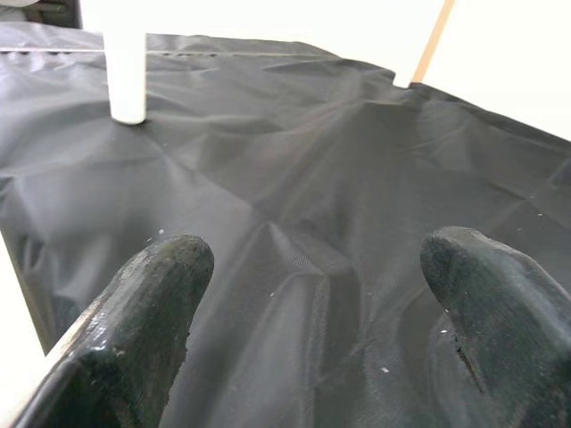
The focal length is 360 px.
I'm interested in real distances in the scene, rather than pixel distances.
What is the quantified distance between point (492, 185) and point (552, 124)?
0.970ft

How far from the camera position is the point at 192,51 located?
528 mm

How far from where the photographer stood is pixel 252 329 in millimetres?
148

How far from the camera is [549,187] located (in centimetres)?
33.4

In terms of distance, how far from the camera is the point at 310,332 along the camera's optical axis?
151 millimetres

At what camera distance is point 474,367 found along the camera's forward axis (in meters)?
0.077

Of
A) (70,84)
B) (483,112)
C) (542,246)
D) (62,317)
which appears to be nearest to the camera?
(62,317)

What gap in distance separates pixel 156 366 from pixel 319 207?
17.3cm

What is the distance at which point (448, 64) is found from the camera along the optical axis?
594 mm

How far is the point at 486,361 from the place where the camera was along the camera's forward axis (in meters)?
0.073

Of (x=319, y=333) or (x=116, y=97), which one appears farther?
(x=116, y=97)

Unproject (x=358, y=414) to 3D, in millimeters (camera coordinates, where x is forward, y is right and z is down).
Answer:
(128, 26, 75)

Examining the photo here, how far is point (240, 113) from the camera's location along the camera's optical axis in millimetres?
357

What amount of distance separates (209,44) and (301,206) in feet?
1.527

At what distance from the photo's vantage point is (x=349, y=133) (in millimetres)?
358

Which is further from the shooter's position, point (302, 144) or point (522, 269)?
point (302, 144)

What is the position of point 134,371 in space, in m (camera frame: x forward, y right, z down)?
(0.061, -0.026, 0.028)

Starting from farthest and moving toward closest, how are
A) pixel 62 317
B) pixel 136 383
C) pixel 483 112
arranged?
pixel 483 112
pixel 62 317
pixel 136 383

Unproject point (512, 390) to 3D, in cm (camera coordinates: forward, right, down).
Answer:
(6.5, 4.2, 3.4)

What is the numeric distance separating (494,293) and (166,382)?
0.228 ft

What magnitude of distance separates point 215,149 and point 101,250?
0.419 feet

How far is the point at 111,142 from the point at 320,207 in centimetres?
16.2

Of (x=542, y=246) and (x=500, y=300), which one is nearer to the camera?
(x=500, y=300)
